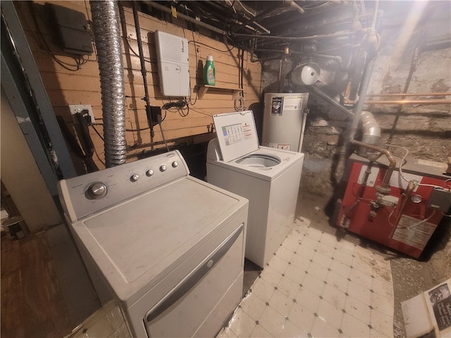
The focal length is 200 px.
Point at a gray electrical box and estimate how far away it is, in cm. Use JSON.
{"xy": [71, 29], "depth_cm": 117.0}
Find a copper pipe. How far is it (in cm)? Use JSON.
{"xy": [408, 102], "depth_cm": 172.5}
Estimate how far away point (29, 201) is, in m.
1.14
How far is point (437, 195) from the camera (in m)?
1.48
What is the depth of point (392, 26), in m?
1.83
